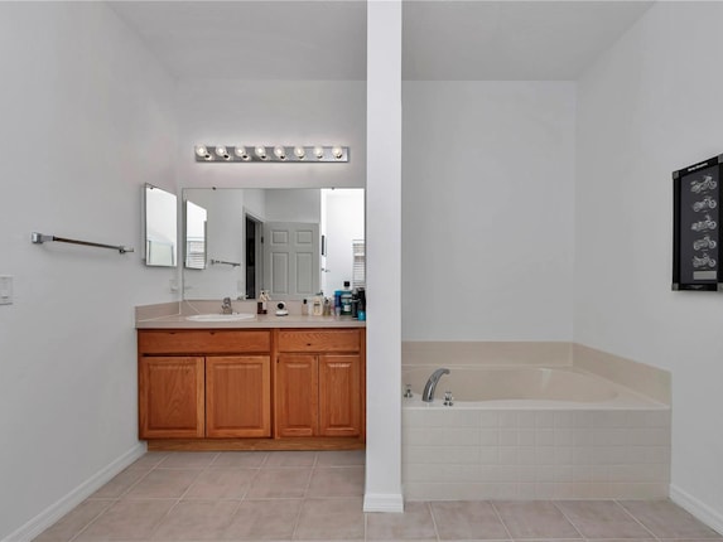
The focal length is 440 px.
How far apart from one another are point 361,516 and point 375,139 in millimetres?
1747

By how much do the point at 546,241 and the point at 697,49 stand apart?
1.44m

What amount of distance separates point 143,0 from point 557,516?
327cm

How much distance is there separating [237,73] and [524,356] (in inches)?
113

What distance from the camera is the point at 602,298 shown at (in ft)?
9.09

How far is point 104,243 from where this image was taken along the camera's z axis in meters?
2.37

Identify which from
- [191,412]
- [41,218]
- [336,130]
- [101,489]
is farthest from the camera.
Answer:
[336,130]

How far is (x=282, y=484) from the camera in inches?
91.7

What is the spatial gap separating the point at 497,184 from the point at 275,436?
7.52 feet

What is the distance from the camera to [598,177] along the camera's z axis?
2.84 metres

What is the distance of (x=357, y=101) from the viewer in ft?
10.6

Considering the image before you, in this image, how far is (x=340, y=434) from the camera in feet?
9.00

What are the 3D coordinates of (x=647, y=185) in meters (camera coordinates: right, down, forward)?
(1.55, -0.46, 2.34)

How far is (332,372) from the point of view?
2755mm

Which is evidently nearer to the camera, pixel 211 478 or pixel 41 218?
pixel 41 218

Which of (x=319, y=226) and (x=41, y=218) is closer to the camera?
(x=41, y=218)

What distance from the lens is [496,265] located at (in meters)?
3.18

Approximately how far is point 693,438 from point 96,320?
2953 mm

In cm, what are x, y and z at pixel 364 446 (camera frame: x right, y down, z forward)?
(2, 112, 280)

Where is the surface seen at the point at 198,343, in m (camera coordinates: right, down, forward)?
(-1.00, 0.45, 2.74)

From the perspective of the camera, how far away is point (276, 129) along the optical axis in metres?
3.26

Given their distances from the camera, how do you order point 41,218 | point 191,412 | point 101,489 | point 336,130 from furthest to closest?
point 336,130 → point 191,412 → point 101,489 → point 41,218

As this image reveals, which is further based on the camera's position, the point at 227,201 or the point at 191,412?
the point at 227,201
